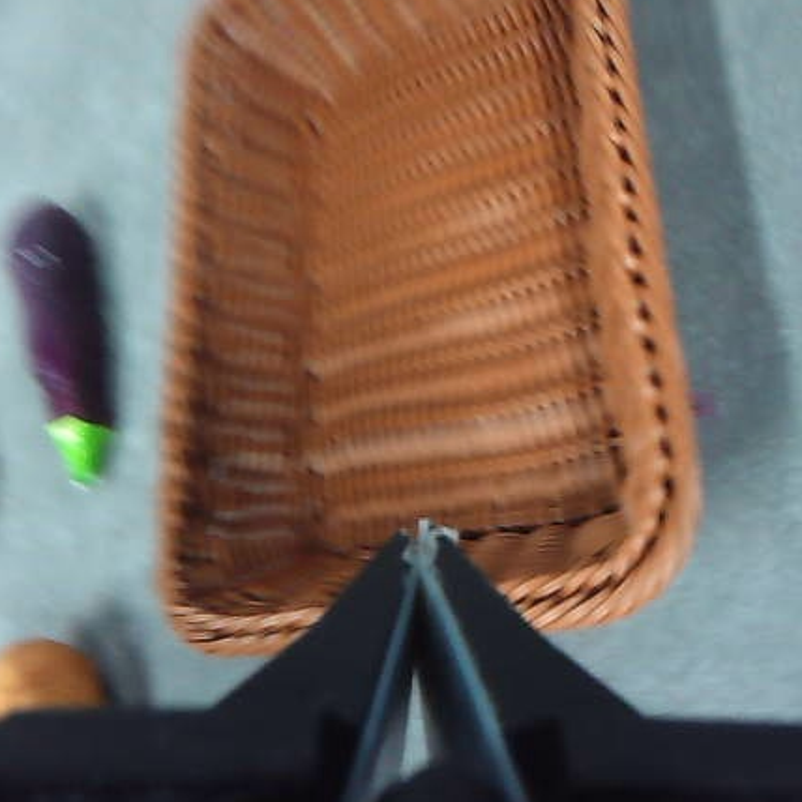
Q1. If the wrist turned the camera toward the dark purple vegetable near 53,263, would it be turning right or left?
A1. Left.

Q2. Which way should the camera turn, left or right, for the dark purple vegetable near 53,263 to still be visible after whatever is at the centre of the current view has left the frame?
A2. Left.

